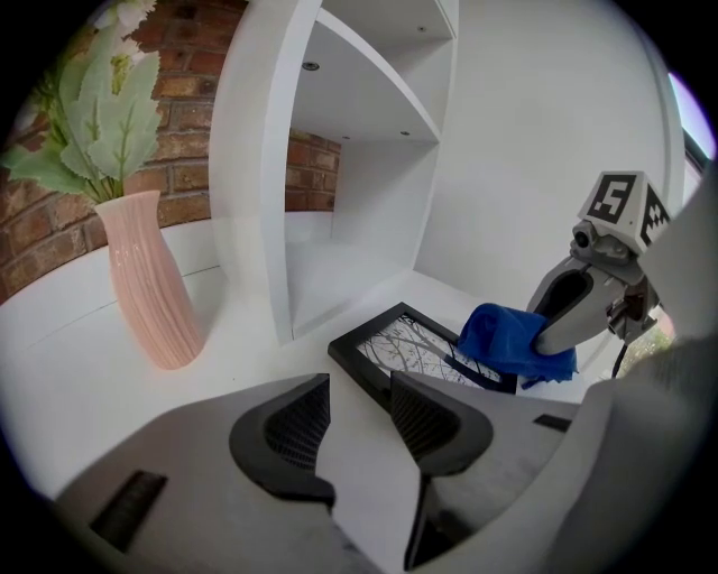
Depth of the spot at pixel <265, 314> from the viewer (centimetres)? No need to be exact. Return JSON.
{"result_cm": 13}

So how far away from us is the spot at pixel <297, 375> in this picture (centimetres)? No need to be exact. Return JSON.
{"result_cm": 12}

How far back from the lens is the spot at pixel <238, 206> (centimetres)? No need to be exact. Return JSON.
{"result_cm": 11}

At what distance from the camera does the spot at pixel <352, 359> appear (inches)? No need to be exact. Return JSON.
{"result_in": 5}

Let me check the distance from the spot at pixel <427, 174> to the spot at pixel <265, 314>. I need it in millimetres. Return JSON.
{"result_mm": 310}

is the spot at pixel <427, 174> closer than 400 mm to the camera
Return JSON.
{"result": true}

